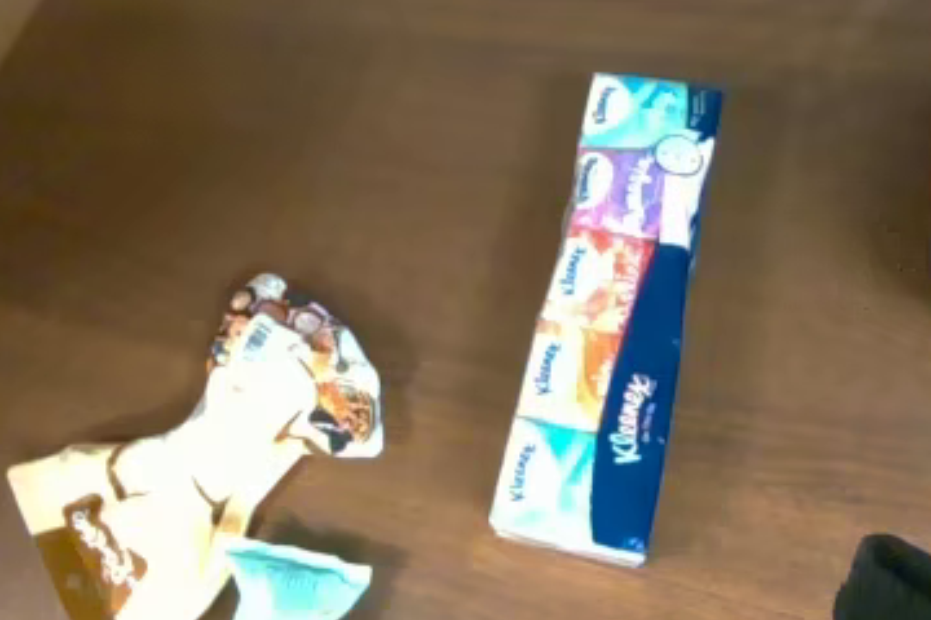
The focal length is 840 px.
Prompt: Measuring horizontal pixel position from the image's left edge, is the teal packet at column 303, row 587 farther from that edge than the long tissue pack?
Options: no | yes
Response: no

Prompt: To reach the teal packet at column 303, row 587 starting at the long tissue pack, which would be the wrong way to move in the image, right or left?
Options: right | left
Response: right

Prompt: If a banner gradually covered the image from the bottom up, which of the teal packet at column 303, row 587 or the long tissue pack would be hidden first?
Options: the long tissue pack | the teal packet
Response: the teal packet

